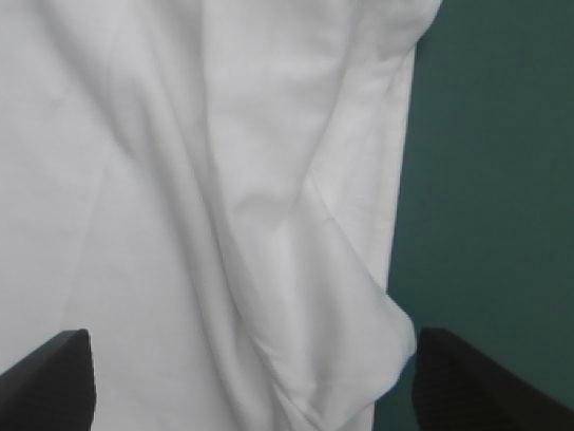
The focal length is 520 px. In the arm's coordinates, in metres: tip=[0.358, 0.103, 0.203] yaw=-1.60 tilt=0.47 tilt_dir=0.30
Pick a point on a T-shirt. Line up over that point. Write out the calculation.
T-shirt: pixel (67, 158)
Going straight down, the gripper lands at: (281, 328)
Gap right in the image ≈ -0.108 m
Gap up in the image ≈ 0.075 m
Image right, in the arm's axes = (cos(yaw), sin(yaw)) = (cos(-1.60), sin(-1.60)) = (-0.029, -1.000)
Image up, in the arm's axes = (-sin(yaw), cos(yaw)) = (1.000, -0.029)
Move = gap right * image right + gap up * image up = -0.108 * (-0.029, -1.000) + 0.075 * (1.000, -0.029) = (0.078, 0.106) m
Target = tip + move = (0.358, 0.103) + (0.078, 0.106) = (0.436, 0.209) m
Length of the move = sqrt(0.078^2 + 0.106^2) = 0.132 m
Already lined up (within 0.02 m)? 0.132 >= 0.02, so no
